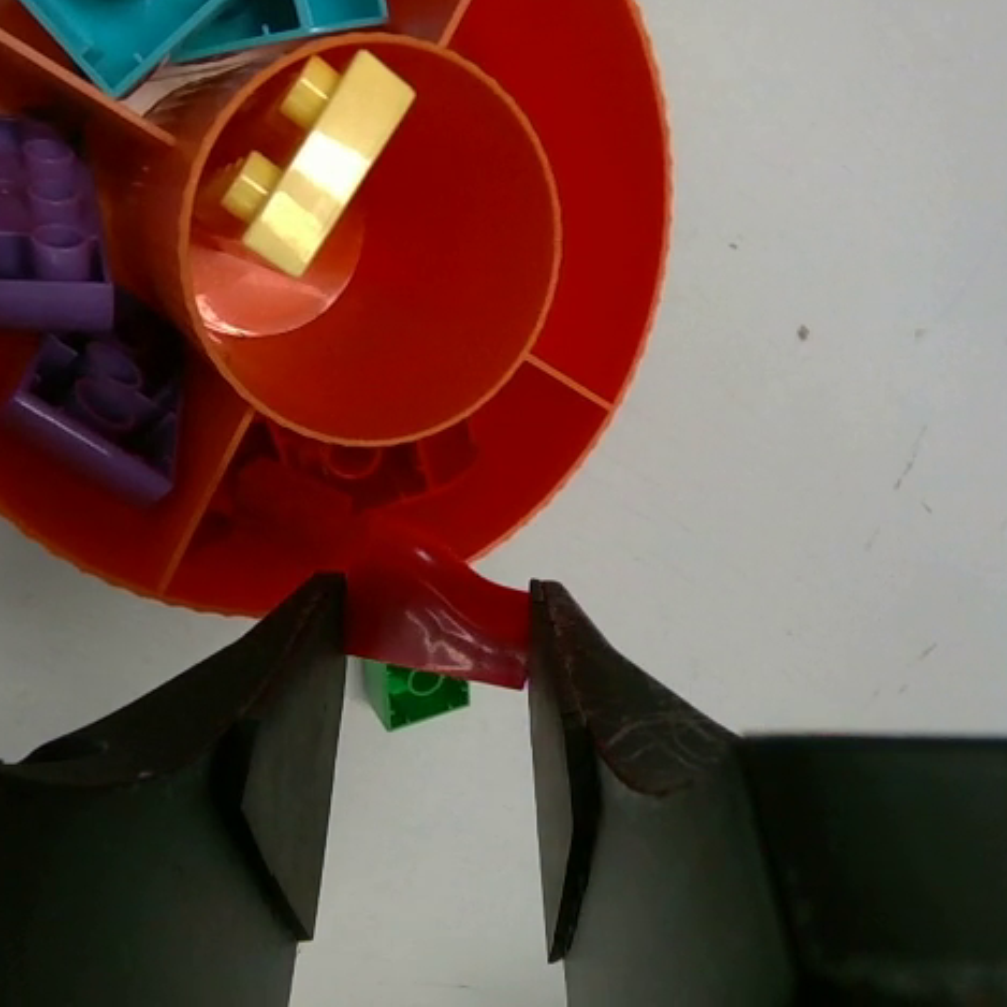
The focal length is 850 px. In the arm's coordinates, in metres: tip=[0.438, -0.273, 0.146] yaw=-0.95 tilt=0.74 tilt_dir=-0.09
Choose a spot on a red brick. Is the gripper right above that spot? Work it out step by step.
Red brick: at (469, 636)
Spot straight below the gripper: (438, 594)
Gap right in the image ≈ 0.000 m
Gap up in the image ≈ -0.002 m
Image right, in the arm's axes = (cos(yaw), sin(yaw)) = (cos(-0.95), sin(-0.95)) = (0.582, -0.813)
Image up, in the arm's axes = (-sin(yaw), cos(yaw)) = (0.813, 0.582)
Move = gap right × image right + gap up × image up = 0.000 × (0.582, -0.813) + (-0.002) × (0.813, 0.582) = (-0.002, -0.001) m
Goal = tip + move = (0.438, -0.273) + (-0.002, -0.001) = (0.436, -0.274) m
Length of the move = √((-0.002)² + (-0.001)²) = 0.002 m
Lined up (within 0.02 m)? 0.002 < 0.02, so yes
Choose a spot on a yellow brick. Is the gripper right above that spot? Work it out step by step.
Yellow brick: at (316, 157)
Spot straight below the gripper: (438, 594)
Gap right in the image ≈ -0.018 m
Gap up in the image ≈ 0.072 m
Image right, in the arm's axes = (cos(yaw), sin(yaw)) = (cos(-0.95), sin(-0.95)) = (0.582, -0.813)
Image up, in the arm's axes = (-sin(yaw), cos(yaw)) = (0.813, 0.582)
Move = gap right × image right + gap up × image up = -0.018 × (0.582, -0.813) + 0.072 × (0.813, 0.582) = (0.048, 0.057) m
Goal = tip + move = (0.438, -0.273) + (0.048, 0.057) = (0.486, -0.216) m
Length of the move = √(0.048² + 0.057²) = 0.075 m
Lined up (within 0.02 m)? 0.075 ≥ 0.02, so no
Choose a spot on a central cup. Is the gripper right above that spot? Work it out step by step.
Central cup: at (445, 258)
Spot straight below the gripper: (438, 594)
Gap right in the image ≈ 0.020 m
Gap up in the image ≈ 0.054 m
Image right, in the arm's axes = (cos(yaw), sin(yaw)) = (cos(-0.95), sin(-0.95)) = (0.582, -0.813)
Image up, in the arm's axes = (-sin(yaw), cos(yaw)) = (0.813, 0.582)
Move = gap right × image right + gap up × image up = 0.020 × (0.582, -0.813) + 0.054 × (0.813, 0.582) = (0.056, 0.015) m
Goal = tip + move = (0.438, -0.273) + (0.056, 0.015) = (0.494, -0.258) m
Length of the move = √(0.056² + 0.015²) = 0.058 m
Lined up (within 0.02 m)? 0.058 ≥ 0.02, so no
